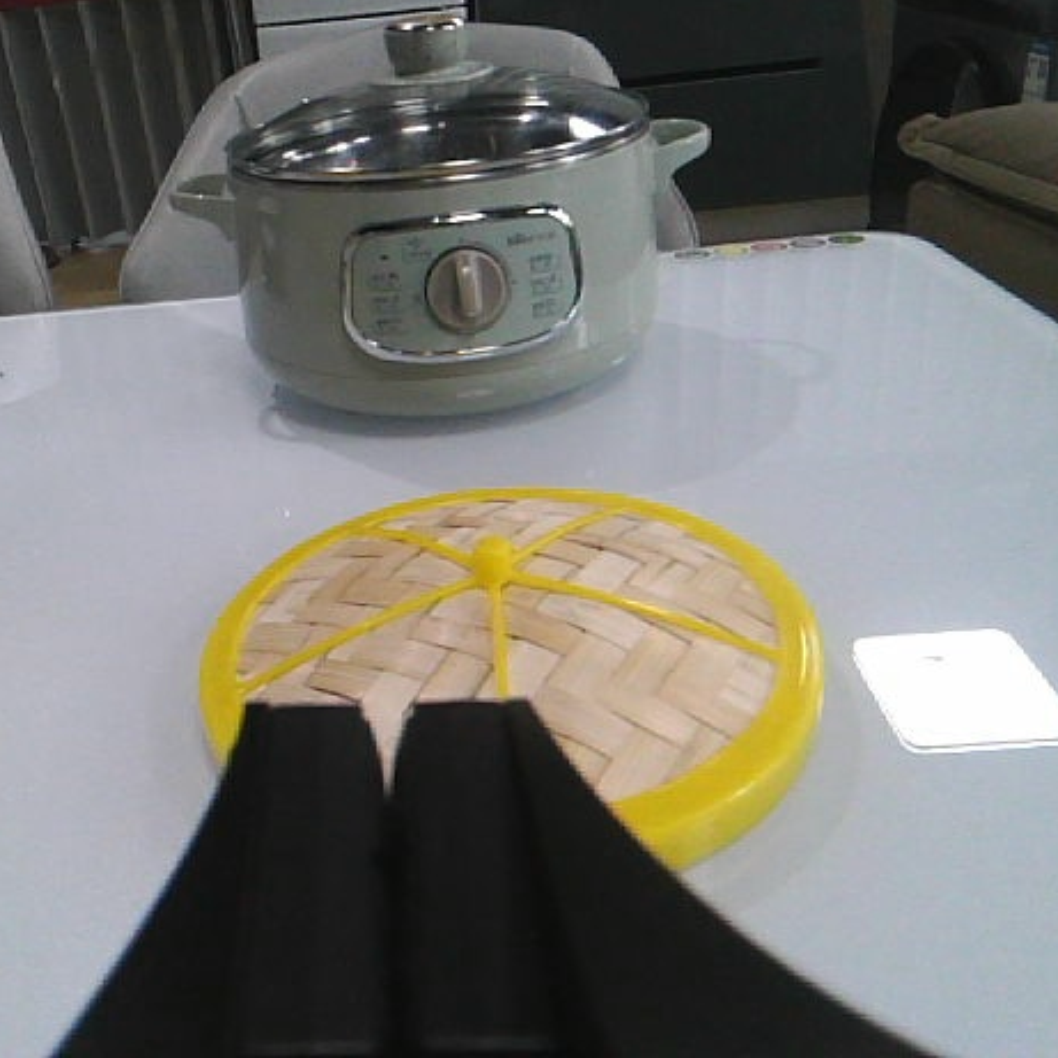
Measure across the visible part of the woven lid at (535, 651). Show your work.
Real span ≈ 21.3 cm
Opposite edges: (255, 581), (816, 722)
Span in pixels = √((816 − 255)² + (722 − 581)²) = 578 px
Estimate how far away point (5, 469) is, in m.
0.631
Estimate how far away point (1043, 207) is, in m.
1.329
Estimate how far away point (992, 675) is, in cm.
39.2
